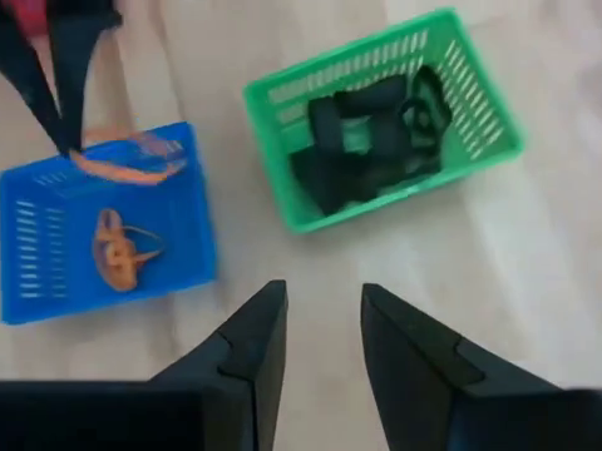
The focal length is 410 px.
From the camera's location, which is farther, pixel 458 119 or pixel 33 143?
pixel 33 143

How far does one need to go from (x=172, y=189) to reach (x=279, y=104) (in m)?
0.111

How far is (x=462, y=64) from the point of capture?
273 mm

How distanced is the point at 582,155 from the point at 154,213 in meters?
0.324

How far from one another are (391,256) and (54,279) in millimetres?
260

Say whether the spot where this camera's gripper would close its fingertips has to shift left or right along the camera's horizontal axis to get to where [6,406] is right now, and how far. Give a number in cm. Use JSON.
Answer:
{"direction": "left", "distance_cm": 3.2}

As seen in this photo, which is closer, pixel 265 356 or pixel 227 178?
pixel 265 356

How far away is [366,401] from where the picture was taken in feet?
0.913

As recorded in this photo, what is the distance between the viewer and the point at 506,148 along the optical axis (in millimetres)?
255

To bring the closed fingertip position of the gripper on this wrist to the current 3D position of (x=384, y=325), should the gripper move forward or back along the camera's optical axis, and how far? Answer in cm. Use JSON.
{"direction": "back", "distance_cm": 2.3}

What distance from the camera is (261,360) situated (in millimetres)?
64

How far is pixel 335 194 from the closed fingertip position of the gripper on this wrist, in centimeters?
18.1

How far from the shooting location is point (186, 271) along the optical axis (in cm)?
31.2

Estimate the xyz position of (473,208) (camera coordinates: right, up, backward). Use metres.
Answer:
(0.124, 0.012, -0.297)

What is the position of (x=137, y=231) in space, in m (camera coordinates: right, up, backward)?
(-0.133, -0.005, -0.324)

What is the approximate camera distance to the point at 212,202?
32.4cm

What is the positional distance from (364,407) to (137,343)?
0.575ft

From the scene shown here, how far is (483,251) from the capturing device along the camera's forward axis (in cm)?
29.0

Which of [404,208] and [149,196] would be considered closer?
[404,208]

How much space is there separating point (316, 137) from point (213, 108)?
0.101 m

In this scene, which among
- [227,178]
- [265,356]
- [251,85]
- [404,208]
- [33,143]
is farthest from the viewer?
[33,143]

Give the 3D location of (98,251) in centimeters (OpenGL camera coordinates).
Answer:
(-16.3, -2.1, -32.0)

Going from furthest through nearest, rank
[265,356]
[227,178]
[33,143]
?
[33,143]
[227,178]
[265,356]

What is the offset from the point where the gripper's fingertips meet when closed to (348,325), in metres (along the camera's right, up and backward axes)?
(0.026, -0.052, -0.182)

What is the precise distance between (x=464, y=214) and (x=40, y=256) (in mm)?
319

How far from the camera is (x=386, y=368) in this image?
85mm

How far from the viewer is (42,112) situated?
0.626 feet
